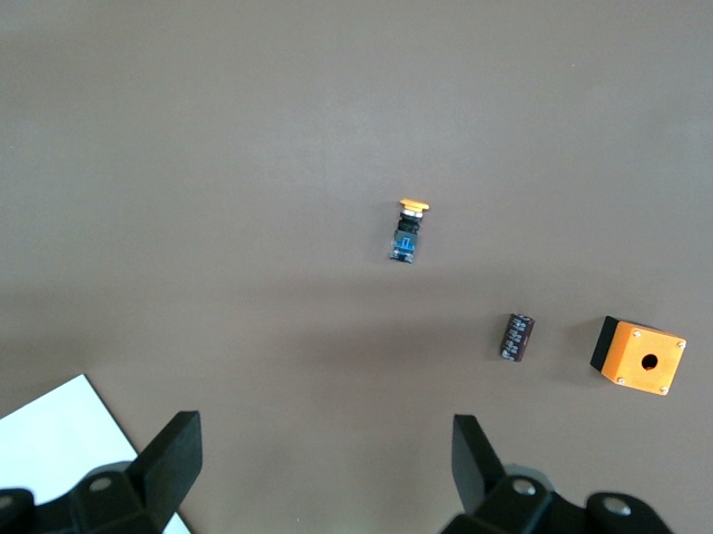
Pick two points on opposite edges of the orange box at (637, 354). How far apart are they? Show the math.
Physical span: about 8.2 cm
Opposite edges: (627, 387), (647, 326)
Span in the image = sqrt((647 - 627)^2 + (387 - 326)^2) = 64 px
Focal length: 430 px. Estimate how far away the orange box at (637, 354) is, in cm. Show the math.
Depth = focal length * physical span / span in the image = 430 * 8.2 / 64 = 55.1 cm
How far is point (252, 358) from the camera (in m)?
0.628
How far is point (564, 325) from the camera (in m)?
0.607
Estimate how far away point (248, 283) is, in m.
0.611
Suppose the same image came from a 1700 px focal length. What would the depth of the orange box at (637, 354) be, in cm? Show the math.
Depth = focal length * physical span / span in the image = 1700 * 8.2 / 64 = 217.8 cm
